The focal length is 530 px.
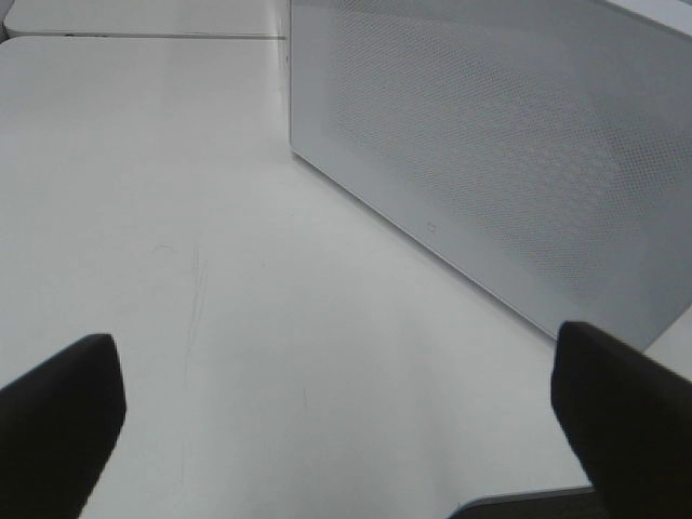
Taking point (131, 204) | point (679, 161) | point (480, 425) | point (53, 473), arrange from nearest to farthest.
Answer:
point (53, 473)
point (679, 161)
point (480, 425)
point (131, 204)

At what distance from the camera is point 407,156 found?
1.427 ft

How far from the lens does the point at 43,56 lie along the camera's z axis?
0.654m

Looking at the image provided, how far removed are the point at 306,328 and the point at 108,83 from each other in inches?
15.82

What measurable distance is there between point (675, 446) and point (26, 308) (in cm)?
45.6

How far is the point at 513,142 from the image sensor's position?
1.153 feet

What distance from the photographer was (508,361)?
1.383 ft

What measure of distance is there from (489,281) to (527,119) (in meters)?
0.160

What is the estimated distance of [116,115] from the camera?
590 millimetres

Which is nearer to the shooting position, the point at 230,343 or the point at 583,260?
the point at 583,260

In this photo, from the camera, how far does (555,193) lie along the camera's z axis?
0.349 m

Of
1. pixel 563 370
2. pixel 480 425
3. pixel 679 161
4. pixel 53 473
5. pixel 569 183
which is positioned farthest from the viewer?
pixel 480 425

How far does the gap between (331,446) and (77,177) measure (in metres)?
0.356

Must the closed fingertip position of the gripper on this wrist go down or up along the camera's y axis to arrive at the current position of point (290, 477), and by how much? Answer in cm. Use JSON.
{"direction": "down", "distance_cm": 12.7}

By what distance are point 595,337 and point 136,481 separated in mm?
330

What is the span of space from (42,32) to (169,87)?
0.206 metres

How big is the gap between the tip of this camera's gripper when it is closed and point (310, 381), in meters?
0.290

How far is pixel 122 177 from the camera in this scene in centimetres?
52.7

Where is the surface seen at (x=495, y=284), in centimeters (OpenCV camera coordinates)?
(12.7, 4.1, 44.7)

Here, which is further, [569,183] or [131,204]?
[131,204]

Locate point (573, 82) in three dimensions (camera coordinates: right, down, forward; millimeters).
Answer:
(129, -86, 302)

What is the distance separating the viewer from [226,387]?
39.1 cm

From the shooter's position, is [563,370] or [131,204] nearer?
[563,370]

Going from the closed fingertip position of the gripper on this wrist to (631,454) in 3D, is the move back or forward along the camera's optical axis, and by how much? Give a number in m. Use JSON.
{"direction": "back", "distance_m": 0.026}

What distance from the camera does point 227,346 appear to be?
0.414 m

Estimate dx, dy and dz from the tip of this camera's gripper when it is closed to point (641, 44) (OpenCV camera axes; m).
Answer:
(0.147, -0.126, 0.145)

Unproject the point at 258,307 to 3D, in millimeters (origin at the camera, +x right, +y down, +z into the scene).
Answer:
(-70, 59, 439)
